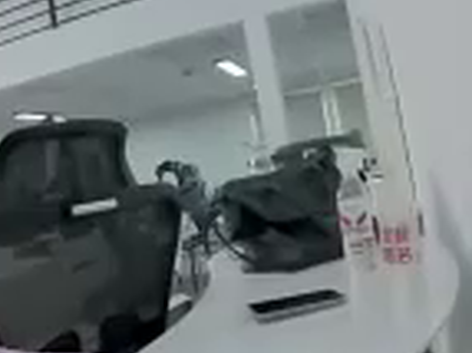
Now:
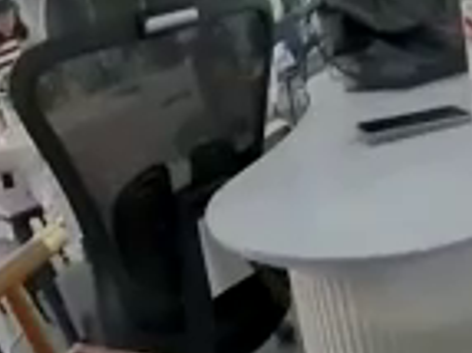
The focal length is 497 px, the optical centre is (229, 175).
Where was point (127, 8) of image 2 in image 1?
[56, 196]
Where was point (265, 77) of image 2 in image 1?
[172, 247]
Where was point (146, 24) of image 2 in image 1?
[72, 210]
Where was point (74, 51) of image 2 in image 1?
[7, 228]
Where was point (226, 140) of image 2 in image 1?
[133, 310]
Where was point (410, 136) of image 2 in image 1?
[294, 316]
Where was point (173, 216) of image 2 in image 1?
out of view
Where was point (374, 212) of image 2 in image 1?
out of view
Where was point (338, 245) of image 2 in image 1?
out of view
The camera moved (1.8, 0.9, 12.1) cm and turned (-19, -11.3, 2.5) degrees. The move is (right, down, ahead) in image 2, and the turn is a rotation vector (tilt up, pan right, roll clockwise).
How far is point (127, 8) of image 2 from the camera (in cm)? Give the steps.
In image 1: (56, 196)
Lens distortion: too large to triangulate
Depth ≈ 71.5 cm
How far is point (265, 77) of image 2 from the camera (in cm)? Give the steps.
In image 1: (172, 247)
Lens distortion: small
With the camera's turn undone = (172, 247) rotated by (19, 11.3, -2.5) degrees = (271, 80)
Disparity in x = 271 - 265 = 6 px, too small to triangulate
Depth ≈ 91.3 cm
